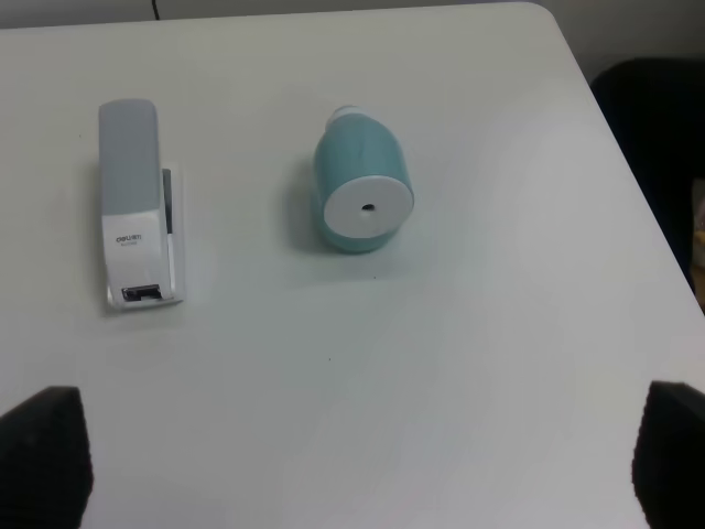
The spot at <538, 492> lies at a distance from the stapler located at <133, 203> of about 29.4 centimetres.
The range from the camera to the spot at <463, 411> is 40.6 centimetres.
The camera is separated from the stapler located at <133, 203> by 41.4 centimetres.
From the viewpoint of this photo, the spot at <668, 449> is 11.2 centimetres away.
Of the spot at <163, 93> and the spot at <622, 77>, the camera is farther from the spot at <622, 77>.
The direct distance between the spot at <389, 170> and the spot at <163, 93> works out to 26.9 centimetres.
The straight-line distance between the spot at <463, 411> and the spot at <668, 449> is 30.0 centimetres.
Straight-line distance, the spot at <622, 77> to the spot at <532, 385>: 59.6 centimetres.
